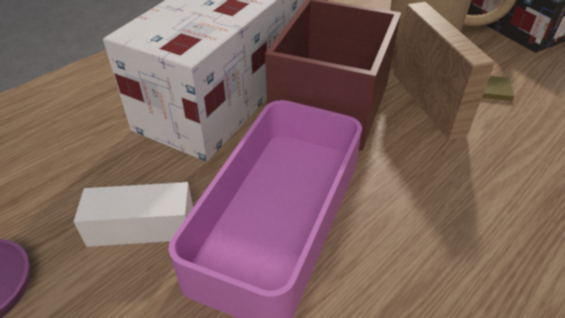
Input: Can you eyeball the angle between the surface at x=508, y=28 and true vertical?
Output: Around 0 degrees.
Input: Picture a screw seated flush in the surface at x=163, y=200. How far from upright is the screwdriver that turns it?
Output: Around 0 degrees.
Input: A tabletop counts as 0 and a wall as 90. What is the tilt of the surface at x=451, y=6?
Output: Around 89 degrees.
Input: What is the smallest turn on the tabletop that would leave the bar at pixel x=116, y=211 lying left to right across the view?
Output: Around 5 degrees.
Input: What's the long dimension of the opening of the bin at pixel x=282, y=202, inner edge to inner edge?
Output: Around 5.5 inches.
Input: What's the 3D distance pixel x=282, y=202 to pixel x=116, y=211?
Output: Around 4.0 inches.
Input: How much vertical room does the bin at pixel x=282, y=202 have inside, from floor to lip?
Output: Around 1.2 inches.
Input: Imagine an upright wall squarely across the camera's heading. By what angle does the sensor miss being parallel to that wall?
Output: Around 44 degrees.
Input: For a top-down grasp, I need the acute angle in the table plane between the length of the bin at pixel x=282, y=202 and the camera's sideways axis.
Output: Around 68 degrees.
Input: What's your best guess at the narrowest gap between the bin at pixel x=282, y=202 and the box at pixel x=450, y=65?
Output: Around 3.0 inches.
